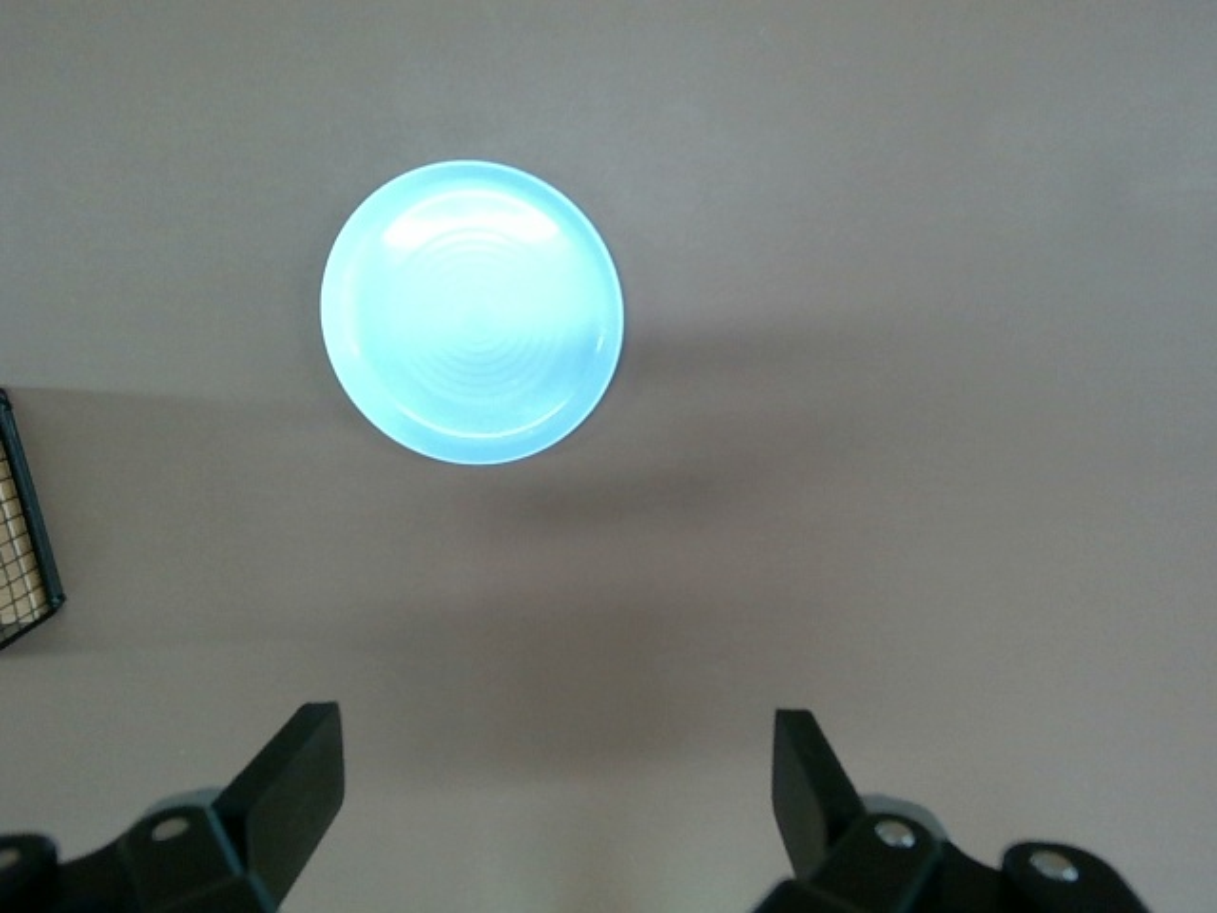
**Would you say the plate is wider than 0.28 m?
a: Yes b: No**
b: No

